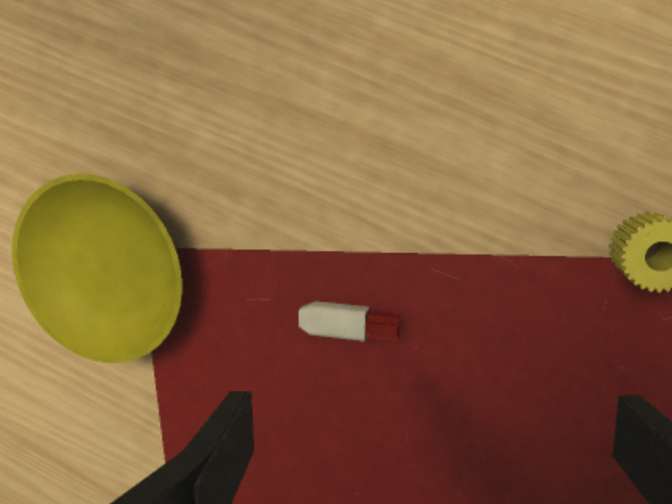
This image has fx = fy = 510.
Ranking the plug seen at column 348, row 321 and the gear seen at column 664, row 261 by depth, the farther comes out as the plug.
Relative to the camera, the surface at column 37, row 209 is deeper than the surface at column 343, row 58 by 42 millimeters.
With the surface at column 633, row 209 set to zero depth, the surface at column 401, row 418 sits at 47 millimeters.
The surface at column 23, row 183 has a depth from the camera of 291 millimeters.
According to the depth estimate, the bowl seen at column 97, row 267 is 282 millimeters from the camera.
